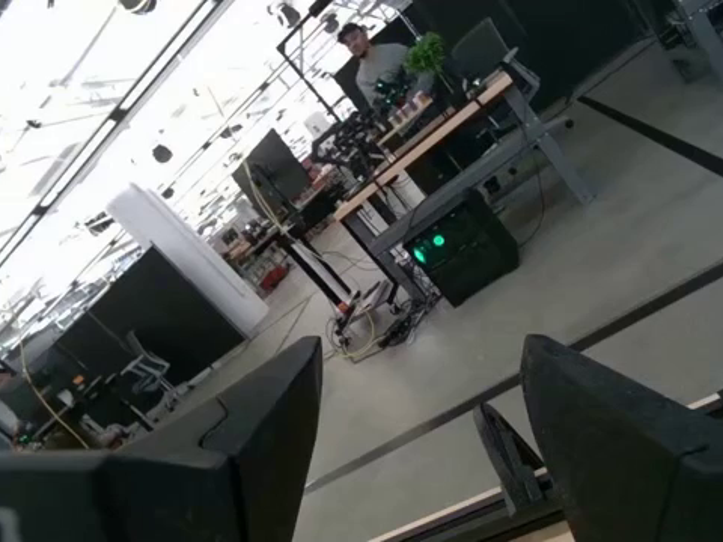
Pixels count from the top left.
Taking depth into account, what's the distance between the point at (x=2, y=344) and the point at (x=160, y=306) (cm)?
around 162.3 cm
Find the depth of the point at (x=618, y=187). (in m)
around 2.605 m
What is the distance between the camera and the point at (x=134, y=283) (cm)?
around 444.1 cm
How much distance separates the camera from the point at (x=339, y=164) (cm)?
around 289.1 cm
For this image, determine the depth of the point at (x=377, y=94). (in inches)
around 122.7 in
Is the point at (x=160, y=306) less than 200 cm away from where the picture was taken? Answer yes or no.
no
